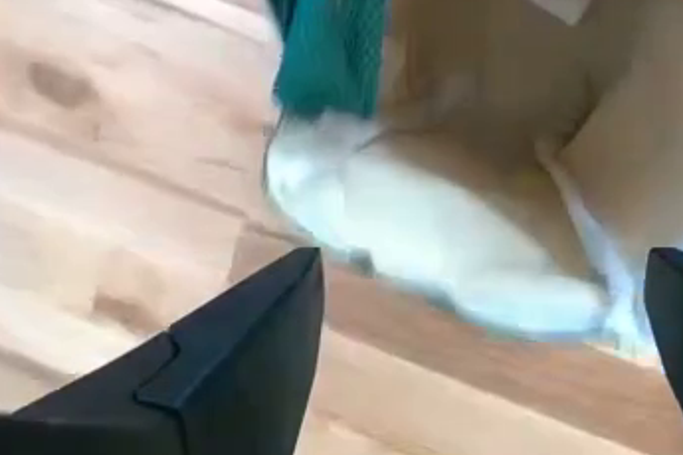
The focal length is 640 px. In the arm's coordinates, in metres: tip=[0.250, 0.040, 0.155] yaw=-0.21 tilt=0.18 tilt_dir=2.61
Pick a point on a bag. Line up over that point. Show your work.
Bag: pixel (523, 139)
Spot straight below the gripper: (531, 90)
Offset right in the image ~ -0.003 m
Offset up in the image ~ -0.020 m
Image right, in the arm's axes = (cos(yaw), sin(yaw)) = (cos(-0.21), sin(-0.21)) = (0.978, -0.208)
Image up, in the arm's axes = (-sin(yaw), cos(yaw)) = (0.208, 0.978)
Move = offset right * image right + offset up * image up = -0.003 * (0.978, -0.208) + (-0.020) * (0.208, 0.978) = (-0.007, -0.019) m
Target = tip + move = (0.250, 0.040) + (-0.007, -0.019) = (0.243, 0.021) m
Distance to move = sqrt((-0.007)**2 + (-0.019)**2) = 0.02025 m
Lined up to begin with (within 0.02 m)? 0.02025 >= 0.02, so no
